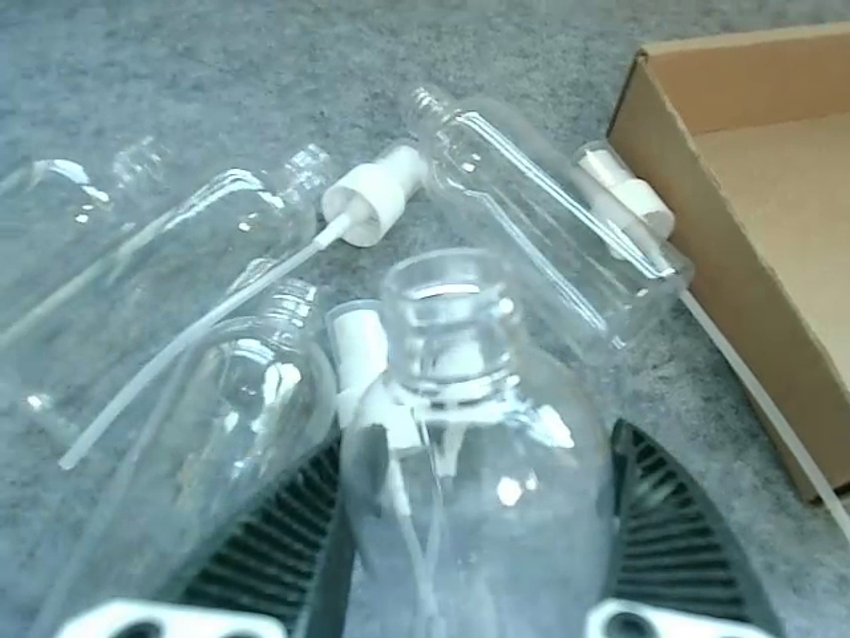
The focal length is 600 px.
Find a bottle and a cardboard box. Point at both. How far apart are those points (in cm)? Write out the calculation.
Bottle: at (523, 202), depth ≈ 21.5 cm
Cardboard box: at (733, 122), depth ≈ 23.6 cm
Difference across the image ≈ 9.2 cm
Depth difference = 23.6 - 21.5 = 2.1 cm
Straight-line distance = sqrt(difference across the image^2 + depth difference^2) = sqrt(9.2^2 + 2.1^2) = 9.4 cm
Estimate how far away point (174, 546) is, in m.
0.155
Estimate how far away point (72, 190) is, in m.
0.208
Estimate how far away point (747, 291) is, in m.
0.173
